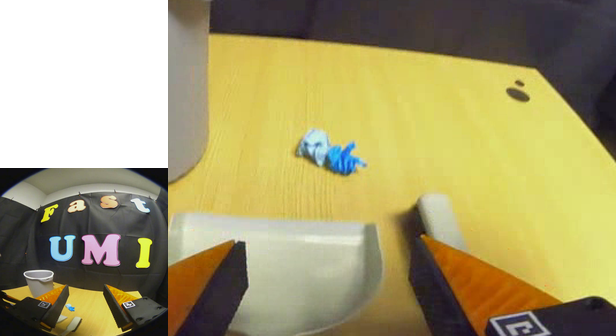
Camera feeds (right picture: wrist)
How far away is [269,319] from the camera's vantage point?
10.39 inches

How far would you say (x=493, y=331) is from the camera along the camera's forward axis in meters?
0.087

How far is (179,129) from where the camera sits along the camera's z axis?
0.918 feet

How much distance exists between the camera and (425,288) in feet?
0.455

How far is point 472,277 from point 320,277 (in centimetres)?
21.2

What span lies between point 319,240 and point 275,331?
105 millimetres

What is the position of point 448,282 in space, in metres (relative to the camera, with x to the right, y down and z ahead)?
(0.021, 0.045, 0.122)

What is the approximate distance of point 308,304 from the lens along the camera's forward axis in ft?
0.932

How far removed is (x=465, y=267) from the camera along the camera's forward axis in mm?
132

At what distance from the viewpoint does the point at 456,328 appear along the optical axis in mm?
103

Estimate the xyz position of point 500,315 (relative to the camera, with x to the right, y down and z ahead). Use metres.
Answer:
(0.034, 0.051, 0.100)

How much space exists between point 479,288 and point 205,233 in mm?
262

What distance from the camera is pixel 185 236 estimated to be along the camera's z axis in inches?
11.15

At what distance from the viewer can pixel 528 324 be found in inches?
3.42

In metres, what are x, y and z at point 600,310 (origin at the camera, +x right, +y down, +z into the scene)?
(0.063, 0.049, 0.088)
